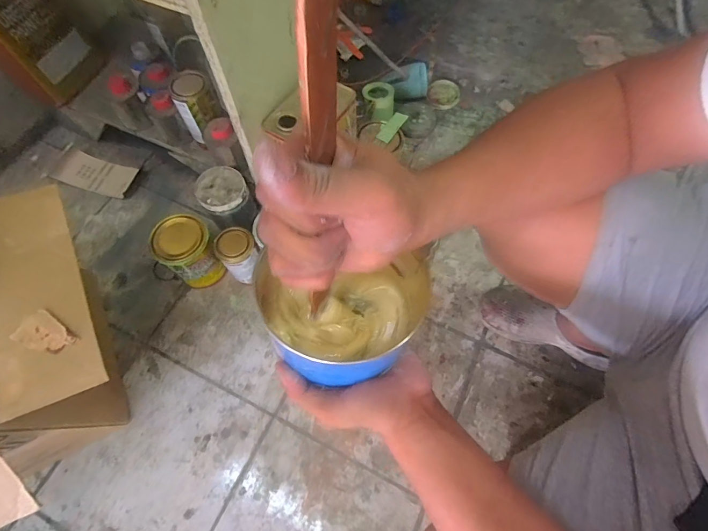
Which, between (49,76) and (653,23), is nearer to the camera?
(49,76)

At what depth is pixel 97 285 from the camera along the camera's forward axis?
764mm

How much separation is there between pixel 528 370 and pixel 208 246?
670mm

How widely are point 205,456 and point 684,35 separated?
1.714 m

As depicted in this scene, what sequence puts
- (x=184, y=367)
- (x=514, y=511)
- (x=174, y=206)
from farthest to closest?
1. (x=174, y=206)
2. (x=184, y=367)
3. (x=514, y=511)

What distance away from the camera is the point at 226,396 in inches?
25.95

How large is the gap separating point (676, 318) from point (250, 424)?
2.100ft

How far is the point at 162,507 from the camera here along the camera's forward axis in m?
0.588

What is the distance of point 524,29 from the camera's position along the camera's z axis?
1068 millimetres

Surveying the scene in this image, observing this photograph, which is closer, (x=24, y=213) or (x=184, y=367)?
(x=24, y=213)

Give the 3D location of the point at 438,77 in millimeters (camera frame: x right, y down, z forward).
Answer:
(245, -547, 1002)

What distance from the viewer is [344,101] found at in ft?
2.109

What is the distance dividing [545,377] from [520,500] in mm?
492

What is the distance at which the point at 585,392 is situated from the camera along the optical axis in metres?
0.669

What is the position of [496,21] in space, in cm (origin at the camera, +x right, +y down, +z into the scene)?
(44.3, -75.6, 106.9)

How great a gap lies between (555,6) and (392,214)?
1.416 metres

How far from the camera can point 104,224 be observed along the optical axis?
82.1 centimetres

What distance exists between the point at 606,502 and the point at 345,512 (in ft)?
1.388

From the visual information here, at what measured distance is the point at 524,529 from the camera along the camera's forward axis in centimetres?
24.6

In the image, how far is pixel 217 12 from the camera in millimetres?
420

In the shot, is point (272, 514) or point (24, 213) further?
point (272, 514)

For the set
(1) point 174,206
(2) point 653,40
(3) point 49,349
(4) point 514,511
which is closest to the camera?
(4) point 514,511

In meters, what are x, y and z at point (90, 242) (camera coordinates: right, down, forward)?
(-0.616, -0.053, 0.807)
